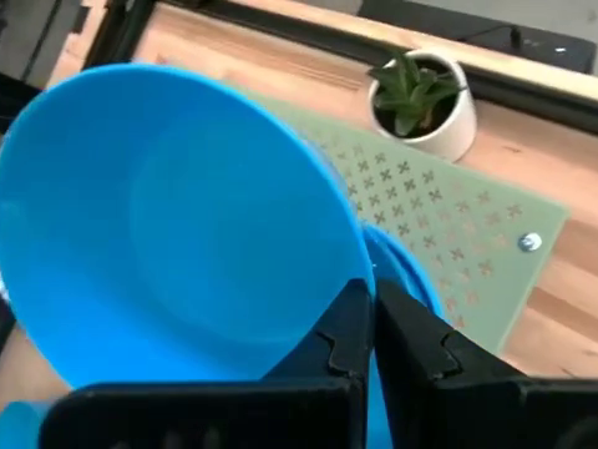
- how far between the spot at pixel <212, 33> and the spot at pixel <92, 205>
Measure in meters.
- 0.456m
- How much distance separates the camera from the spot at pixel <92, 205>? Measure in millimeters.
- 147mm
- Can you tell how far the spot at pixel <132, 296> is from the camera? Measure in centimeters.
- 15.9cm
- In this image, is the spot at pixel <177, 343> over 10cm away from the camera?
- yes
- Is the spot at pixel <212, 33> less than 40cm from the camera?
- no
